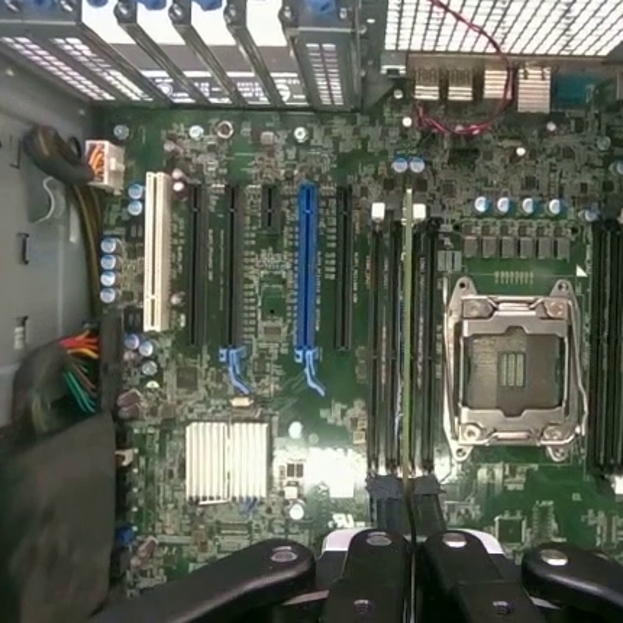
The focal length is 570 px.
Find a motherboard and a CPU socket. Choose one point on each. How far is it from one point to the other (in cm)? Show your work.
Motherboard: pixel (355, 297), depth ≈ 32.1 cm
CPU socket: pixel (513, 368), depth ≈ 32.0 cm
Gap in the image plane ≈ 9.7 cm
Depth gap = 32.1 - 32.0 = 0.1 cm
Distance = sqrt(gap in the image plane^2 + depth gap^2) = sqrt(9.7^2 + 0.1^2) = 9.7 cm
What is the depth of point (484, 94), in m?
0.293
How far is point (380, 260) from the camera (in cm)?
31.9
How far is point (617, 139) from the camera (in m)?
0.323
